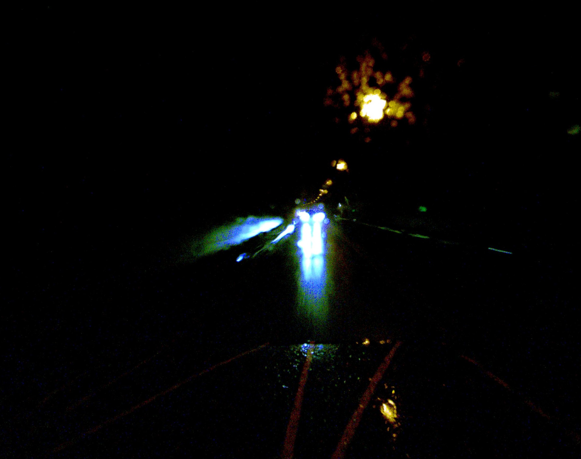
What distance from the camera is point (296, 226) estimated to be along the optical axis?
26922 millimetres

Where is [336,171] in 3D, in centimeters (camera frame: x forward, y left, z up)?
(2315, -431, 537)

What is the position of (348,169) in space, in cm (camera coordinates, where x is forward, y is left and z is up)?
(2181, -512, 528)

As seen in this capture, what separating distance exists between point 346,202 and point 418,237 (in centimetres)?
3863

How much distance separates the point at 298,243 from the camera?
1318 cm

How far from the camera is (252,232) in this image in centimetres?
1444

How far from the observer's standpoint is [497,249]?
8.92m

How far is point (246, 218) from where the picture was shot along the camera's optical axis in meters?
13.6

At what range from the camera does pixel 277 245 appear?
12.7m

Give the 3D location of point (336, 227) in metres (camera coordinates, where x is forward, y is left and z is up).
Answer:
(21.04, -3.83, 0.14)

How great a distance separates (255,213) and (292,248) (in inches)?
199

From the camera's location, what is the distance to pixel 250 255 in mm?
9380

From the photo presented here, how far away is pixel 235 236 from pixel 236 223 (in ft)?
2.62

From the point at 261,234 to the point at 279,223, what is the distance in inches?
356

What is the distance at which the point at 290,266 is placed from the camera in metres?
7.79

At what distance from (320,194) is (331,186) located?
22426mm

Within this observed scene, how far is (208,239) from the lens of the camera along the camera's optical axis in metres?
8.64
